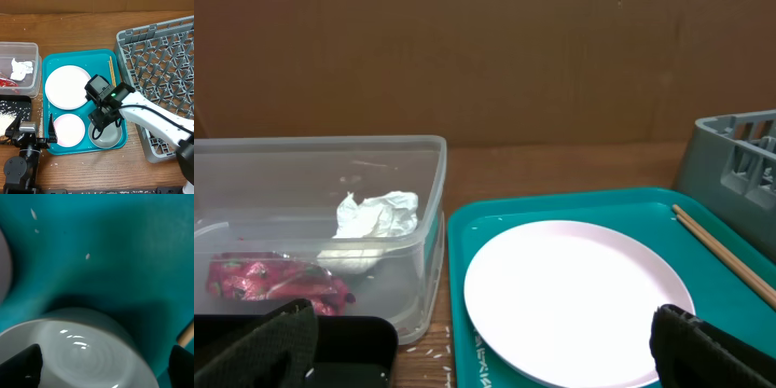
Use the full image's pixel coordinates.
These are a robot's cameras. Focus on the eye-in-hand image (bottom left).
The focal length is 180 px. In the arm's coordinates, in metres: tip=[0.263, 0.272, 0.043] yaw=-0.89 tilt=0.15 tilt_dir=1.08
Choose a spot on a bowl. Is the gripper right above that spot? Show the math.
Bowl: at (86, 350)
Spot straight below the gripper: (107, 325)
Gap right in the picture: about -0.020 m
Gap up in the picture: about -0.031 m
Picture right, in the arm's axes = (cos(yaw), sin(yaw)) = (cos(-0.89), sin(-0.89)) = (0.629, -0.777)
Picture up, in the arm's axes = (-sin(yaw), cos(yaw)) = (0.777, 0.629)
Move = gap right * picture right + gap up * picture up = -0.020 * (0.629, -0.777) + (-0.031) * (0.777, 0.629) = (-0.037, -0.004) m
New position = tip + move = (0.263, 0.272) + (-0.037, -0.004) = (0.226, 0.268) m
Length of the move = sqrt((-0.037)^2 + (-0.004)^2) = 0.037 m
Lined up (within 0.02 m)? 0.037 >= 0.02, so no
